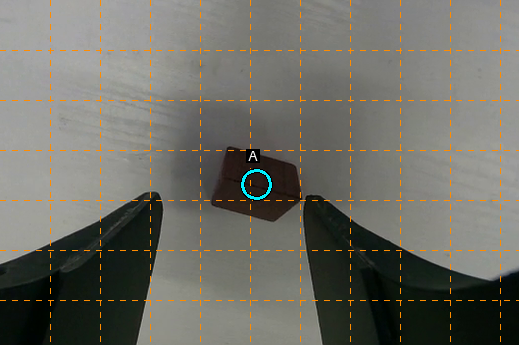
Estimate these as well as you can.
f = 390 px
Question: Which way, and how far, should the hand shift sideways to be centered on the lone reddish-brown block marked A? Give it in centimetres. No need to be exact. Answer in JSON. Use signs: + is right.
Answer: {"right_cm": 1}

